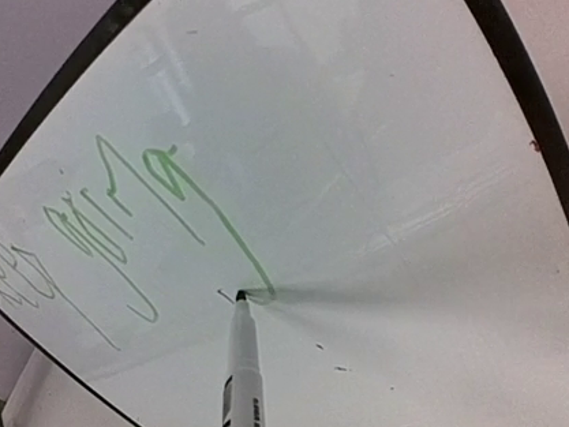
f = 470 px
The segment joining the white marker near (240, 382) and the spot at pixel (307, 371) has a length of 0.058 m.
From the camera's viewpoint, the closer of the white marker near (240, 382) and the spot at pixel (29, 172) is the white marker near (240, 382).
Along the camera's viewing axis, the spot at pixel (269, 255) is 0.126 m out.
